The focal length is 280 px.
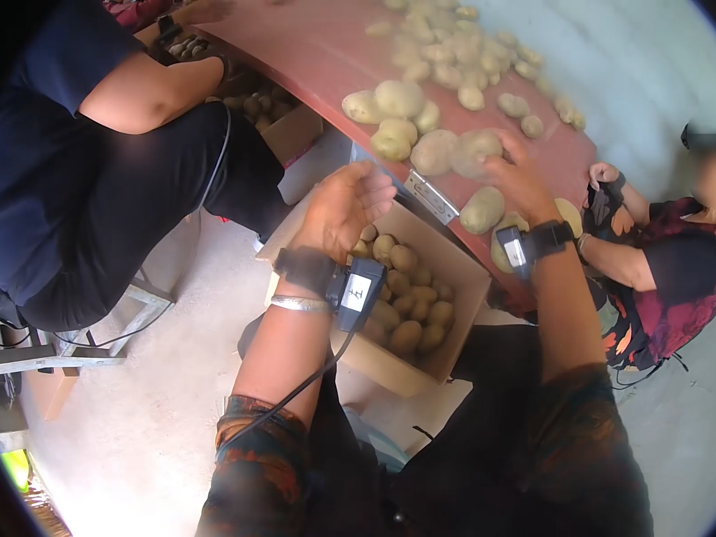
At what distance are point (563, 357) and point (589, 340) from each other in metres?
0.036

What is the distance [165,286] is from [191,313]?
13.0 cm

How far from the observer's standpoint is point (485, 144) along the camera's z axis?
27.0 cm

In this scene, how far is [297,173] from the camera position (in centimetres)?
86.9

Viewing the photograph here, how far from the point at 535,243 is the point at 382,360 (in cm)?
35.0

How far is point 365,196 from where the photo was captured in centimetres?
32.8

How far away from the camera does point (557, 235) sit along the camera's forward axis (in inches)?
9.61

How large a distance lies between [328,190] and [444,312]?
0.480 m

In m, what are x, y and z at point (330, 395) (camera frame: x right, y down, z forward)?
(-0.038, 0.166, 0.332)

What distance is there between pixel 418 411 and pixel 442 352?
29.4 centimetres

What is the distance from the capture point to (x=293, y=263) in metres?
0.243

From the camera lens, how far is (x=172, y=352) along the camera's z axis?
2.073 ft

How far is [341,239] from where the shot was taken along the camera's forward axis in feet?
0.870

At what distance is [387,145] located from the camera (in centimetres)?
36.6

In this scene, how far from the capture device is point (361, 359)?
1.716ft

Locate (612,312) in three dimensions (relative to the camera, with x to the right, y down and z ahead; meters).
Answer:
(0.542, 0.090, 0.392)

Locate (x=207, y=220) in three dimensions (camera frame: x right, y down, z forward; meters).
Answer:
(-0.473, -0.153, 0.762)

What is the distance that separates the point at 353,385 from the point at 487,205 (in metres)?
0.573
